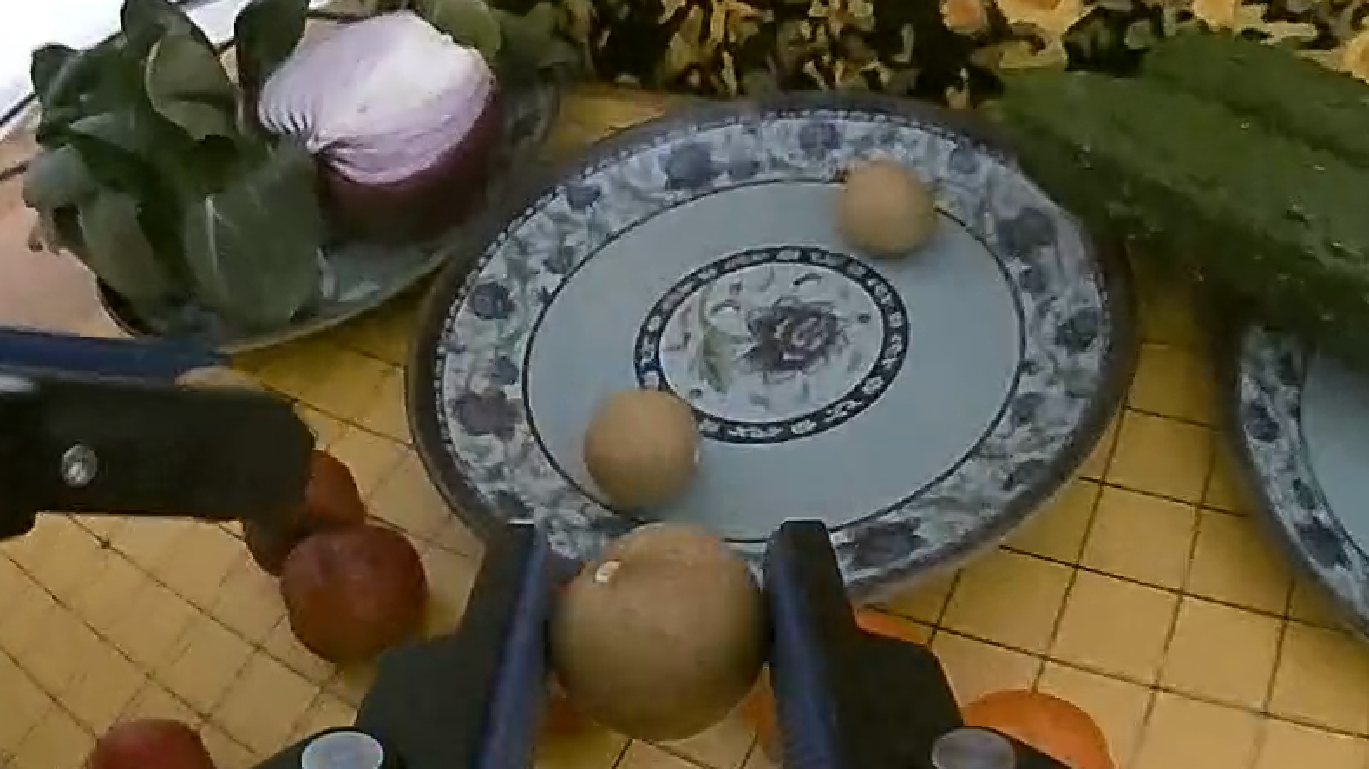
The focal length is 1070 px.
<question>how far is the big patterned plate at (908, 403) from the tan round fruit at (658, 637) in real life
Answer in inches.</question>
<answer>5.6 inches</answer>
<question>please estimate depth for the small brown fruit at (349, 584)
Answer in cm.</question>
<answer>21.1 centimeters</answer>
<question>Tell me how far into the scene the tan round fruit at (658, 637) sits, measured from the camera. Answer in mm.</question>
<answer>106 millimeters</answer>
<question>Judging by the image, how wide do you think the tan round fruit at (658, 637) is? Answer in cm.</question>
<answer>2.3 centimeters</answer>
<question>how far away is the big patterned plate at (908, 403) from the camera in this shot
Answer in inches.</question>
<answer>9.4 inches</answer>
